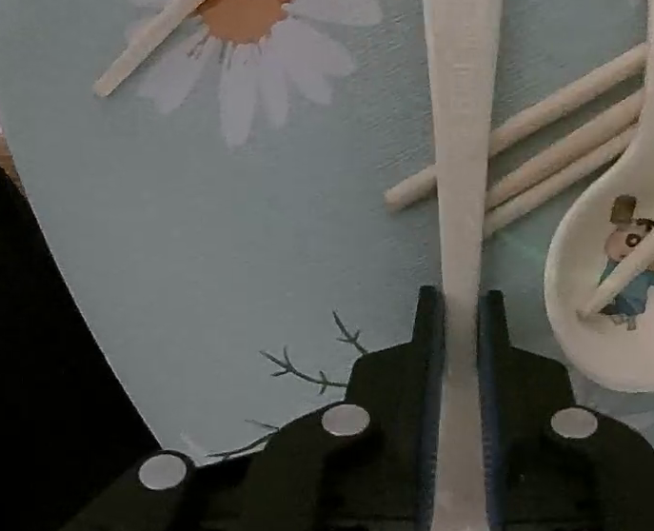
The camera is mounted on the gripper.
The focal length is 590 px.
From this vantage point, how far off is the point at [505, 469]?
Answer:
7.4 cm or so.
How far is the point at [537, 398] from the point at [358, 25]?
Answer:
About 7.6 cm.
How far into the scene is the point at [513, 329], counting from the camera?
Answer:
Depth: 11.5 cm.
Give the depth of the point at [537, 398] relative to the camera.
Answer:
Looks like 8.7 cm.
Depth reading at the point at [540, 185]?
Answer:
Estimated at 10.7 cm.
Let me know the depth of the point at [239, 74].
Answer:
The depth is 11.5 cm.
If I'm looking through this camera, how far away is the point at [544, 318]?
Answer:
I'd estimate 11.3 cm.
